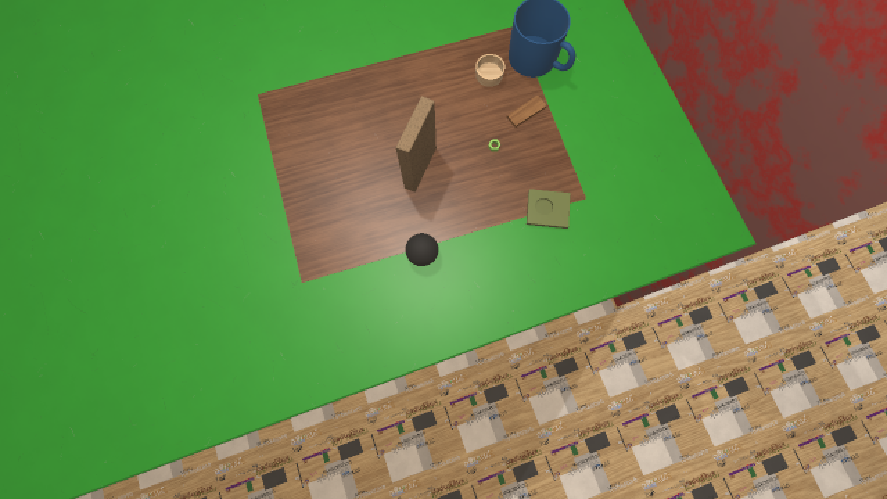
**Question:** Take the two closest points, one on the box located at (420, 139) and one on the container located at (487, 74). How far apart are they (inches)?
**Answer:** 5.2 inches

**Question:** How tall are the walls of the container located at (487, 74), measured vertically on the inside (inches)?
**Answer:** 0.7 inches

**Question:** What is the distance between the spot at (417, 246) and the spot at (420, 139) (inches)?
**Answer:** 5.5 inches

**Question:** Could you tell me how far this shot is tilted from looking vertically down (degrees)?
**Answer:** 15 degrees

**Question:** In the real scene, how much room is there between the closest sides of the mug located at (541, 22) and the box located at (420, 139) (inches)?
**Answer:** 7.2 inches

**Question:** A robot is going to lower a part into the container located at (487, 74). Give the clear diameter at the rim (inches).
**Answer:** 1.6 inches

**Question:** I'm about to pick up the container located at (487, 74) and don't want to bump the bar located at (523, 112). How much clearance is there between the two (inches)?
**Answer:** 2.1 inches

